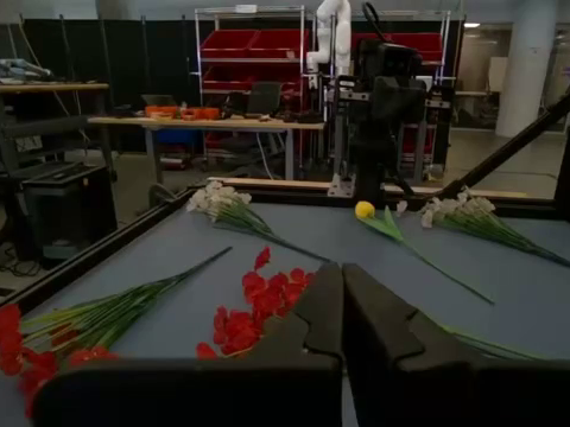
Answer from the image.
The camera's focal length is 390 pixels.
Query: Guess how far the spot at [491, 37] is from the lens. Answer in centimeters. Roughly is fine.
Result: 487 cm.
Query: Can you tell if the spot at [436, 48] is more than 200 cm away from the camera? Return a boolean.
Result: True
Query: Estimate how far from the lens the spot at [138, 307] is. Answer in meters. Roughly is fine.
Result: 0.42 m.
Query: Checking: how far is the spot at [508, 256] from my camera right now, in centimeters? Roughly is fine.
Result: 53 cm.
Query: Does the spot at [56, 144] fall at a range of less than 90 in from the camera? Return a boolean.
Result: False
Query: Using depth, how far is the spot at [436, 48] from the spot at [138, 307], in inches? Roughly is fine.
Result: 171 in.
